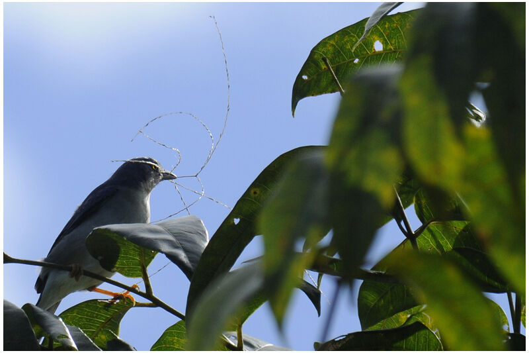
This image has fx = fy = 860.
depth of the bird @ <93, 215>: 52 cm
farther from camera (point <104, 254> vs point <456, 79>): point <104, 254>
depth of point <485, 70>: 20 cm
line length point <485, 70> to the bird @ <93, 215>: 36 cm
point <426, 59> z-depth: 20 cm
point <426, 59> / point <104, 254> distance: 15 cm
